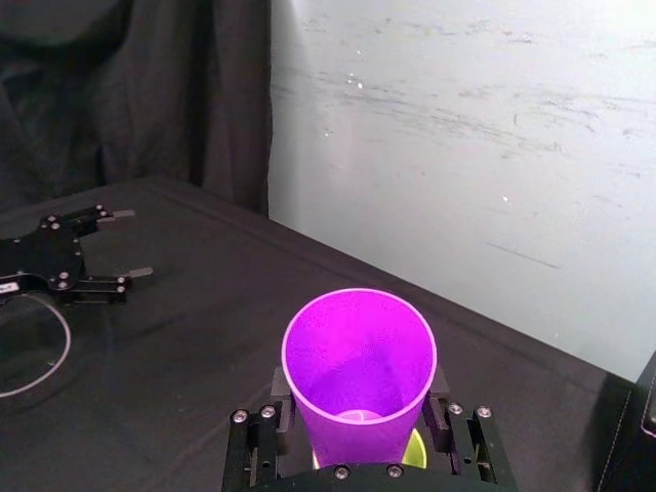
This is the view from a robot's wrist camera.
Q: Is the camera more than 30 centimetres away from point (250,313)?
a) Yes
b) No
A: a)
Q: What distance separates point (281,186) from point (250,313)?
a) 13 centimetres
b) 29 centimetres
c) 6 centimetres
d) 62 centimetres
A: d)
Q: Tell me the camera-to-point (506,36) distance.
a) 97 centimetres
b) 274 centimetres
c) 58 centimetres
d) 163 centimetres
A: c)
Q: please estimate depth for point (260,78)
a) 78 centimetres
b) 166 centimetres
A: a)
